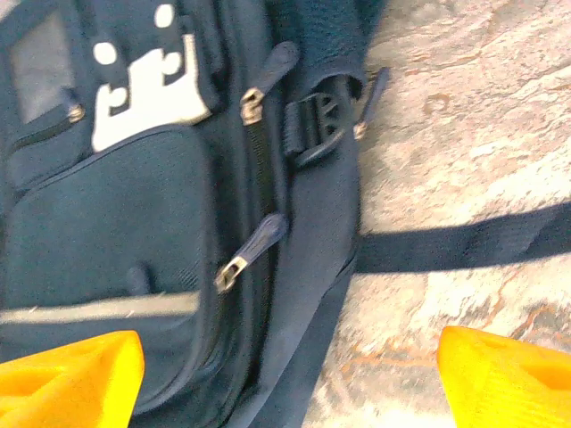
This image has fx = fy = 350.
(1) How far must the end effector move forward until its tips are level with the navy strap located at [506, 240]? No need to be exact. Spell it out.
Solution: eight centimetres
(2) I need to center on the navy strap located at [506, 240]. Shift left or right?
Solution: right
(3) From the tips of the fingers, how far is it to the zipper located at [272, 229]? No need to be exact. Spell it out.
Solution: eight centimetres
